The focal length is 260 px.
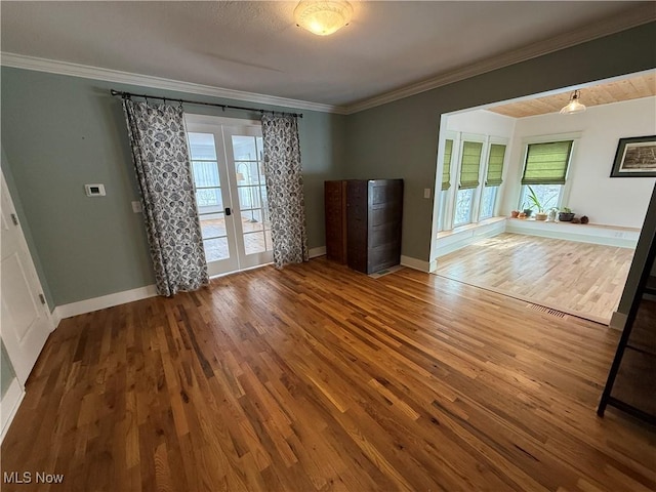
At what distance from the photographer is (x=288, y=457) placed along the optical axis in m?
1.35

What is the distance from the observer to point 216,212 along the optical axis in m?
3.60

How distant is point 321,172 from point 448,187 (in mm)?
2393

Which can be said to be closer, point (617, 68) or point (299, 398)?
point (299, 398)

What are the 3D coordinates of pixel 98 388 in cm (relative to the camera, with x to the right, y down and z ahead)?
(-163, 102, 184)

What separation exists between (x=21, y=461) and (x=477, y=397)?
8.54 feet

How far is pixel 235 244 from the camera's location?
3875 mm

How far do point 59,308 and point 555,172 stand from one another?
28.1 ft

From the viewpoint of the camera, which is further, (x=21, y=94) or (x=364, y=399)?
(x=21, y=94)

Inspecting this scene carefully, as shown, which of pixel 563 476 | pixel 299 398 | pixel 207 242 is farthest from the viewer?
pixel 207 242

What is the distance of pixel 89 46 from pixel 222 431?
3.12 metres

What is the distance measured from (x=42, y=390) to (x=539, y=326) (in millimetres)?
4050

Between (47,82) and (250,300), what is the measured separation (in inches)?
112

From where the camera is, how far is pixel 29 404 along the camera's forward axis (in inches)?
67.8

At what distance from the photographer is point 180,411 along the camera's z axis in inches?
64.4

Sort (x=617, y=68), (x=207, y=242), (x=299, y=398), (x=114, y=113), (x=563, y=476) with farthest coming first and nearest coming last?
(x=207, y=242) > (x=114, y=113) > (x=617, y=68) > (x=299, y=398) > (x=563, y=476)

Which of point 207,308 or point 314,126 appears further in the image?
point 314,126

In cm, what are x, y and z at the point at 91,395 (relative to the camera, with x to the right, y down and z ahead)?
(-163, 103, 179)

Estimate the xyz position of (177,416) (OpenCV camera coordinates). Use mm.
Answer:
(-928, 1055, 1598)

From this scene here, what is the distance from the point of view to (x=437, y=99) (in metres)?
3.25

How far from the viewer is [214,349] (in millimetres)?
2223

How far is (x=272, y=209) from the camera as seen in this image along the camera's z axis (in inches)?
156

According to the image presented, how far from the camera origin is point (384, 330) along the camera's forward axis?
2420 millimetres
